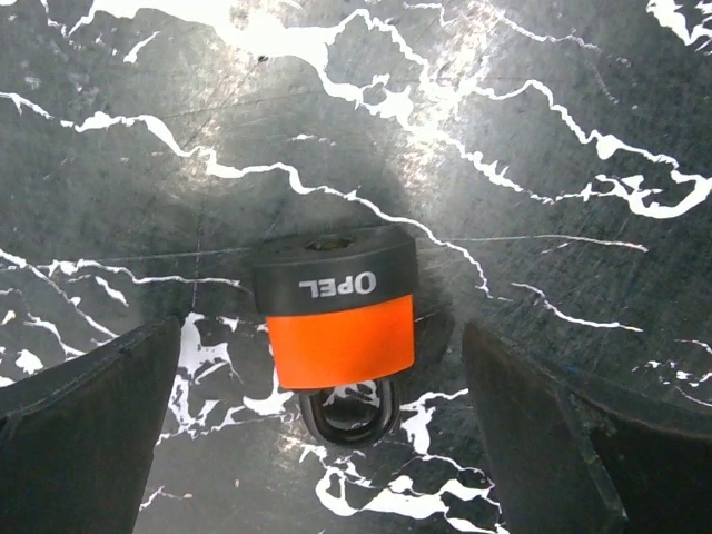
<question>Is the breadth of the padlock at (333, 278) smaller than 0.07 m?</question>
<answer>yes</answer>
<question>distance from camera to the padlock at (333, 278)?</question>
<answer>Looking through the camera, the padlock at (333, 278) is about 5.0 in away.</answer>
